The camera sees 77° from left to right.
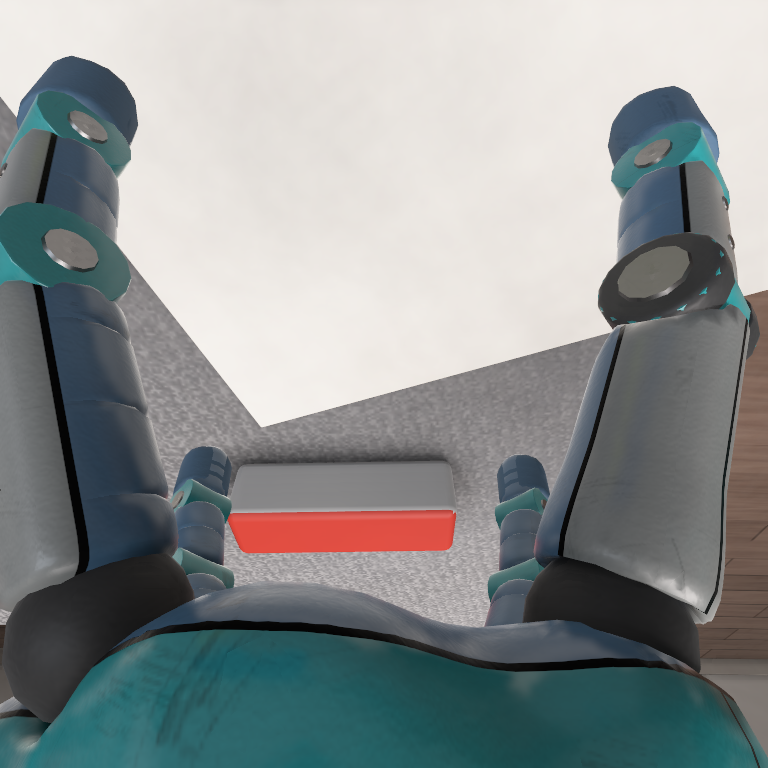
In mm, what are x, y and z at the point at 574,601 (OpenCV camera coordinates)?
(18, 21, 45)

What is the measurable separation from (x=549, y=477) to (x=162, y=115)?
1.245ft

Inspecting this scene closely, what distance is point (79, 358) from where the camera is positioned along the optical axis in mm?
51

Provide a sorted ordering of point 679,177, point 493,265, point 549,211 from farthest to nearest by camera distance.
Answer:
1. point 493,265
2. point 549,211
3. point 679,177

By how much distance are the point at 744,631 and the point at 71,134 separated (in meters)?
3.36

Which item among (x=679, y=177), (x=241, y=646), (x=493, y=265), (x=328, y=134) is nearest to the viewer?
(x=241, y=646)

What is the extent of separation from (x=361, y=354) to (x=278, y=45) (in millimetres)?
175

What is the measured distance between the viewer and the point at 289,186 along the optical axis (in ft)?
0.82

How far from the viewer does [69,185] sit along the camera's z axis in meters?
0.06

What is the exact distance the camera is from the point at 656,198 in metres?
0.07

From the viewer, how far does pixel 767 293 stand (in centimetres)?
114.7

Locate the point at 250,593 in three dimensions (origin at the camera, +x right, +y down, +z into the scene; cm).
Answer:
(-1.0, 1.6, 3.6)

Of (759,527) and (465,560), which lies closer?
(465,560)

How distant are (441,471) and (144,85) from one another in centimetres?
31.1

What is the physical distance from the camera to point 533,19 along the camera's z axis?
20.5cm

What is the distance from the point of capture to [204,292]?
0.29 meters

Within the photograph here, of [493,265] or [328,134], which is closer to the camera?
[328,134]

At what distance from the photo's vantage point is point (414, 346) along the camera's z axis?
321 millimetres

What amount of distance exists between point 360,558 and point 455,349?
0.29m

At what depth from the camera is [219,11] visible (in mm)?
203

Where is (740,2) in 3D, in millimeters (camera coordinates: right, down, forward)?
(149, -160, 201)

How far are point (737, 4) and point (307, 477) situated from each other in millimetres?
367

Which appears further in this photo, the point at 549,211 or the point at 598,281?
the point at 598,281
